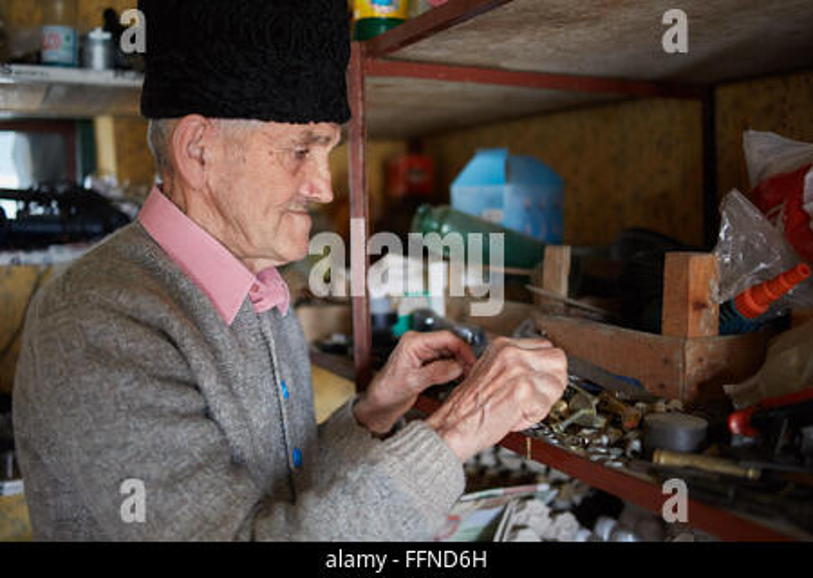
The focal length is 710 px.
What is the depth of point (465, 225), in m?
2.004
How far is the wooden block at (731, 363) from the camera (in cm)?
104.6
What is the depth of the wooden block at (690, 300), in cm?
103.8
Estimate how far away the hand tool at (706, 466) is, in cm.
78.9
